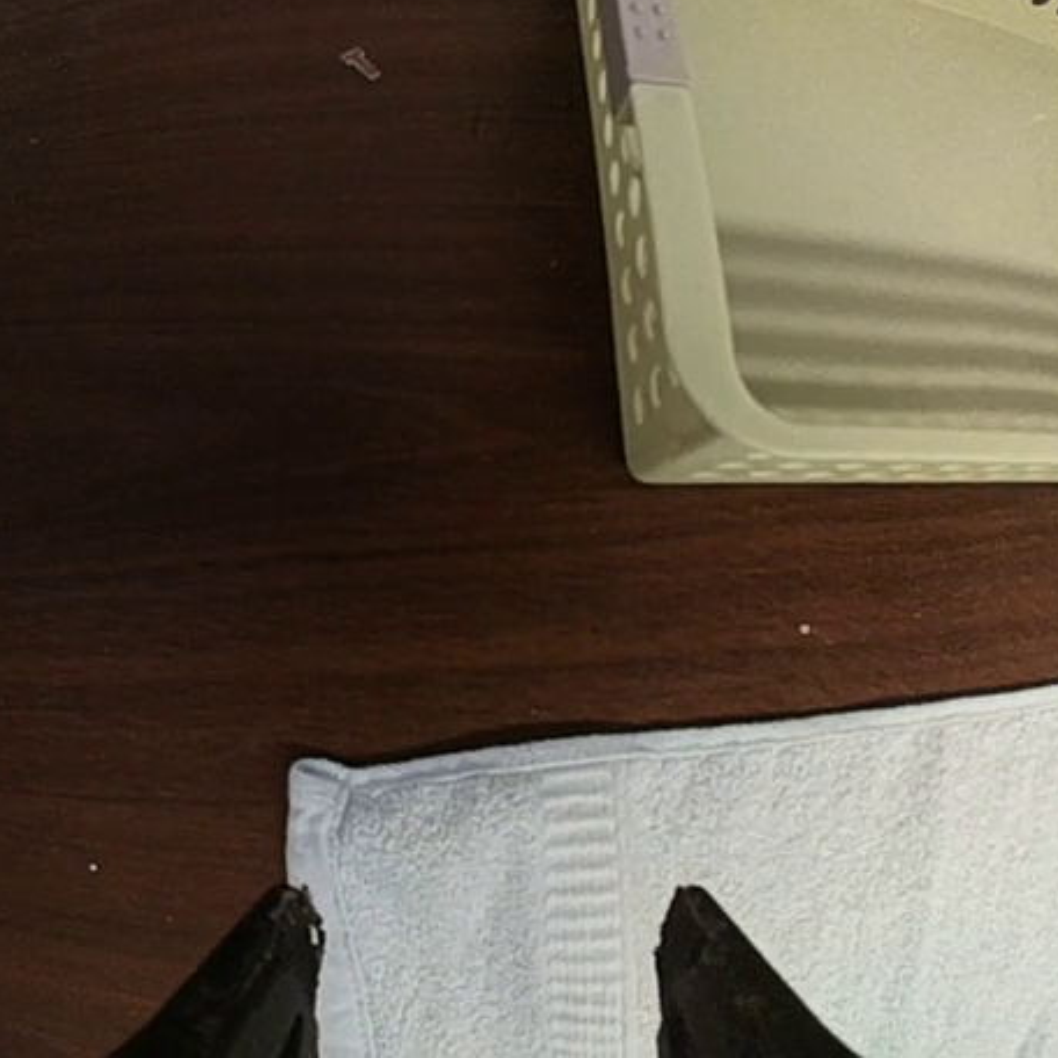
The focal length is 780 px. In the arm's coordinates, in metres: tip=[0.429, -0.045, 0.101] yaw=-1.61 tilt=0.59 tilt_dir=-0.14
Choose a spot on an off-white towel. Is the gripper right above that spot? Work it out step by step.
Off-white towel: at (964, 873)
Going straight down, the gripper lands at: (459, 804)
Offset right in the image: about 0.150 m
Offset up in the image: about -0.035 m
Image right, in the arm's axes = (cos(yaw), sin(yaw)) = (cos(-1.61), sin(-1.61)) = (-0.039, -0.999)
Image up, in the arm's axes = (-sin(yaw), cos(yaw)) = (0.999, -0.039)
Move = offset right * image right + offset up * image up = 0.150 * (-0.039, -0.999) + (-0.035) * (0.999, -0.039) = (-0.041, -0.148) m
Target = tip + move = (0.429, -0.045) + (-0.041, -0.148) = (0.388, -0.193) m
Length of the move = sqrt((-0.041)^2 + (-0.148)^2) = 0.154 m
Lined up (within 0.02 m)? 0.154 >= 0.02, so no
